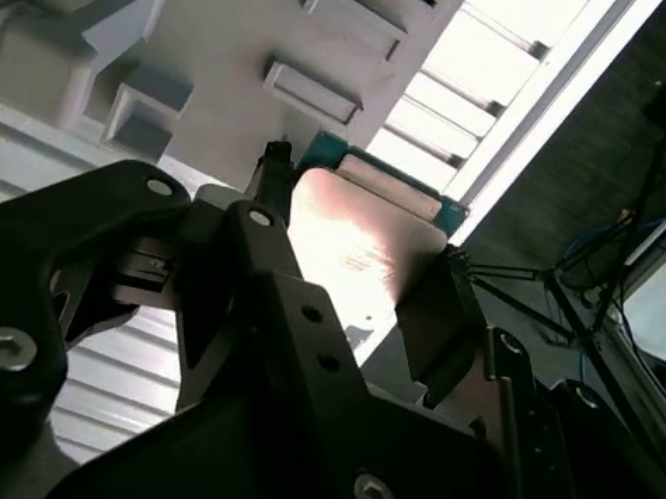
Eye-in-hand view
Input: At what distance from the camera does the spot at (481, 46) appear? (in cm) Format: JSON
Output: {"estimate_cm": 32.3}
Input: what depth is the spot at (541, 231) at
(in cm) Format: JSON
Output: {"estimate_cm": 138.4}
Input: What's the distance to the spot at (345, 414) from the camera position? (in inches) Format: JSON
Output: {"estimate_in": 2.8}
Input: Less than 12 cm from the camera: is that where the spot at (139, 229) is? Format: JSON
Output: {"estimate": true}
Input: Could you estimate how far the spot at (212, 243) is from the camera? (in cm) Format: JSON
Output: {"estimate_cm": 10.3}
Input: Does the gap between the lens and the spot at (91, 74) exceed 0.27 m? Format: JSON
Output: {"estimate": false}
